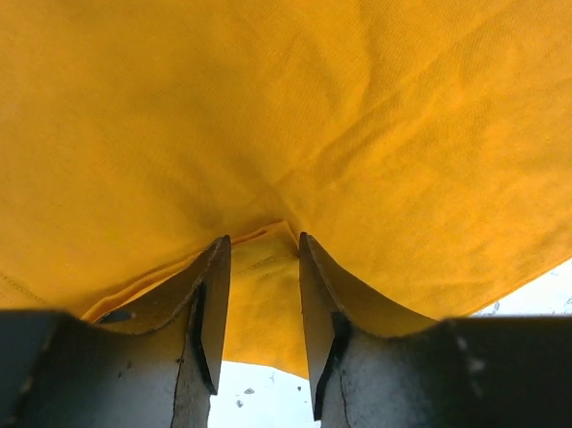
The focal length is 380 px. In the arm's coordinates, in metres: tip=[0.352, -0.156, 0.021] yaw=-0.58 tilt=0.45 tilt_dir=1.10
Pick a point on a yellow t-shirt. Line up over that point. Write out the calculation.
Yellow t-shirt: at (149, 111)
Spot straight below the gripper: (264, 239)
Gap right in the image: about -0.038 m
Gap up in the image: about 0.051 m
Image right, in the arm's axes = (cos(yaw), sin(yaw)) = (cos(-0.58), sin(-0.58)) = (0.836, -0.548)
Image up, in the arm's axes = (-sin(yaw), cos(yaw)) = (0.548, 0.836)
Move = gap right * image right + gap up * image up = -0.038 * (0.836, -0.548) + 0.051 * (0.548, 0.836) = (-0.004, 0.063) m
Goal = tip + move = (0.352, -0.156) + (-0.004, 0.063) = (0.348, -0.093) m
Length of the move = sqrt((-0.004)^2 + 0.063^2) = 0.063 m
Lined up before moving (within 0.02 m)? 0.063 >= 0.02, so no
